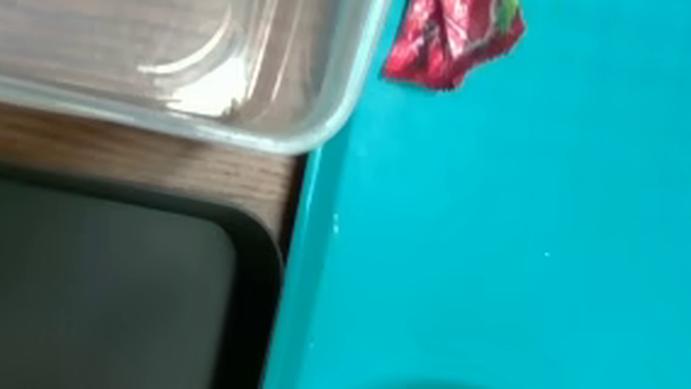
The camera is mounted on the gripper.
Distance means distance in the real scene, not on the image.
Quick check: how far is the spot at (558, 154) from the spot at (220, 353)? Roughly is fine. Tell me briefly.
Straight line: 154 mm.

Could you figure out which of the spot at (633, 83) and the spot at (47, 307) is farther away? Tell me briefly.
The spot at (633, 83), I'd say.

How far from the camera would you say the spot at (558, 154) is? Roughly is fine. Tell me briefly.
About 334 mm from the camera.

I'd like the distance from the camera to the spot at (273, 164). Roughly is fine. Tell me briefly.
The camera is 307 mm from the spot at (273, 164).

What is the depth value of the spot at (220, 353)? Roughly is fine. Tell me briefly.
That's 306 mm.

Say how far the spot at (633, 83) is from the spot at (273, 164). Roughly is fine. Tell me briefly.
The distance is about 145 mm.

